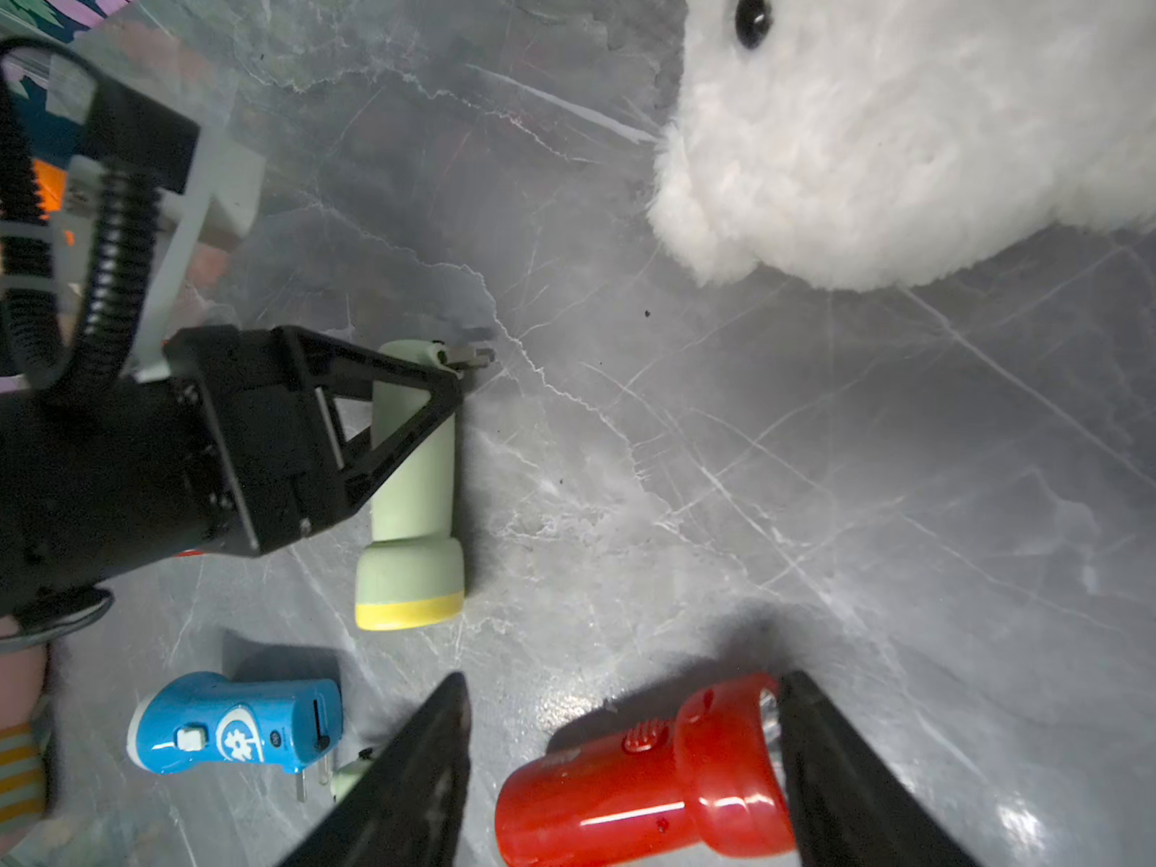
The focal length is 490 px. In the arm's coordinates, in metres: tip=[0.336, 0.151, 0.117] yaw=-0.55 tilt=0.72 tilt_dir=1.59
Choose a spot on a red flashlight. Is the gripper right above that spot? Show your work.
Red flashlight: pixel (664, 787)
Going straight down, the gripper lands at: (729, 596)
Error right in the picture: about -0.016 m
Error up in the picture: about -0.053 m
Picture right, in the arm's axes = (cos(yaw), sin(yaw)) = (cos(-0.55), sin(-0.55)) = (0.853, -0.523)
Picture up, in the arm's axes = (-sin(yaw), cos(yaw)) = (0.523, 0.853)
Move = error right * picture right + error up * picture up = -0.016 * (0.853, -0.523) + (-0.053) * (0.523, 0.853) = (-0.041, -0.037) m
Target = tip + move = (0.336, 0.151) + (-0.041, -0.037) = (0.295, 0.114) m
Distance to move = sqrt((-0.041)^2 + (-0.037)^2) = 0.055 m
Lined up (within 0.02 m)? 0.055 >= 0.02, so no
